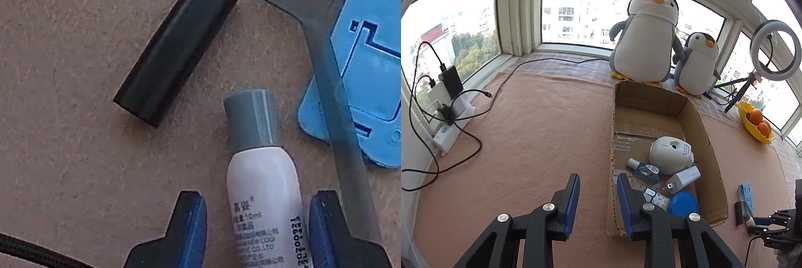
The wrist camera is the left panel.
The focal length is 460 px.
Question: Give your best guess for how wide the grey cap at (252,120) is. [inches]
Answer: Approx. 0.5 inches

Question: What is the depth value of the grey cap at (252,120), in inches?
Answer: Approx. 4.9 inches

